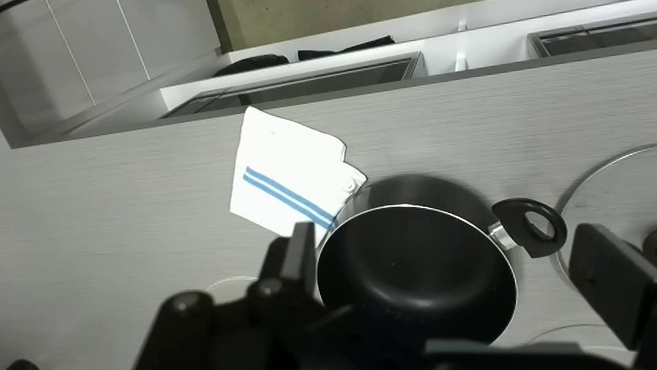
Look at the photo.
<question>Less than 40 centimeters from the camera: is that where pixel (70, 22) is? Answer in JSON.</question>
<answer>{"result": false}</answer>
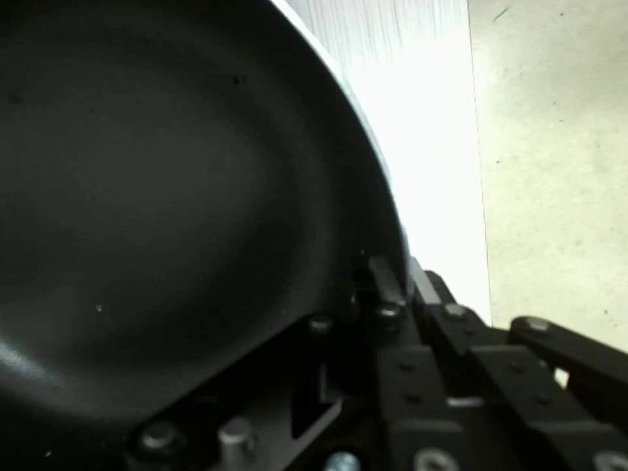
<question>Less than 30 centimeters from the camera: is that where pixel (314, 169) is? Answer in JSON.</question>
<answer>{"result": true}</answer>
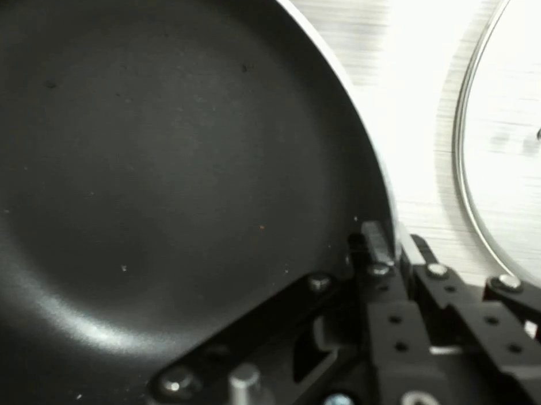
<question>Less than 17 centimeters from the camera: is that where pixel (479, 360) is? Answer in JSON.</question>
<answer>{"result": true}</answer>
